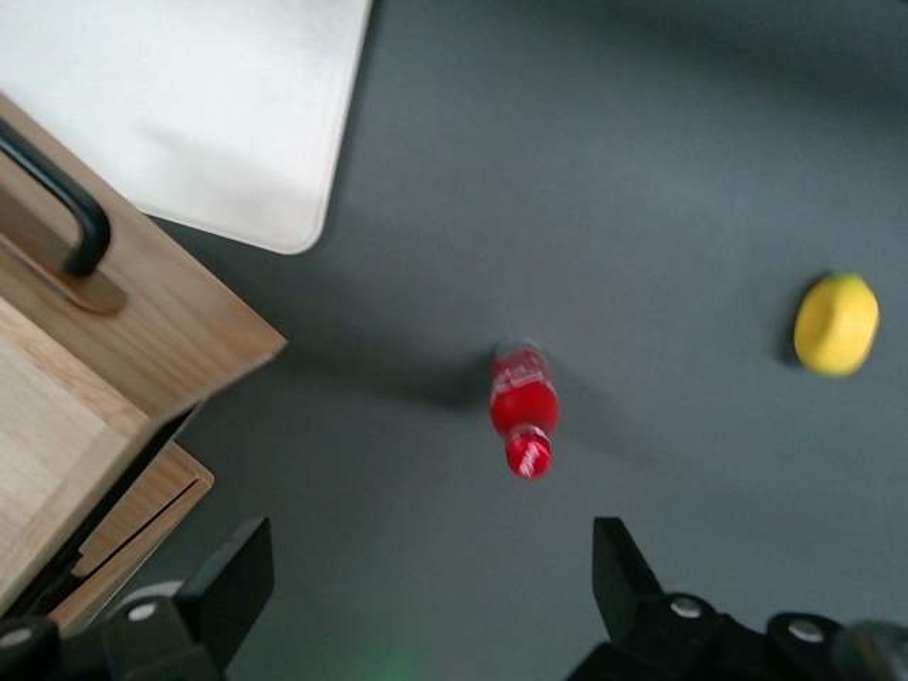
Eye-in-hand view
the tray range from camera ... 18.8 in.
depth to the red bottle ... 15.0 in.
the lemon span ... 3.5 in.
